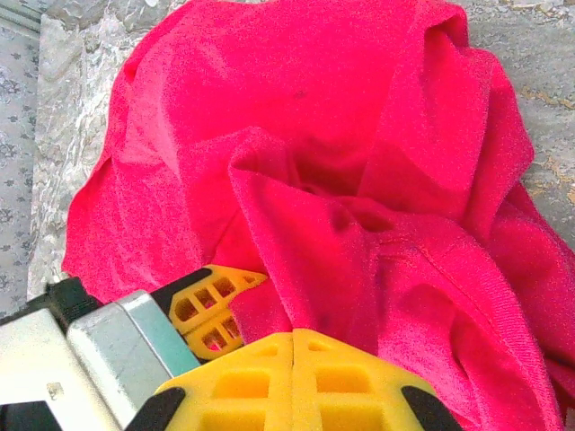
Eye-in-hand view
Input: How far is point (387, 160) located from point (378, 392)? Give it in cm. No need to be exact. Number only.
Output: 13
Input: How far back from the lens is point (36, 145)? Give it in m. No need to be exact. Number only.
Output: 0.58
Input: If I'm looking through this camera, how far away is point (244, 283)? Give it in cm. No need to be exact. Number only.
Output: 19
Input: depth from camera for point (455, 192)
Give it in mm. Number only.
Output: 155
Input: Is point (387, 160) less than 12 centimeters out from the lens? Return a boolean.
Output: False
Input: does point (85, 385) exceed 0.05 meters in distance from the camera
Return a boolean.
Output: True
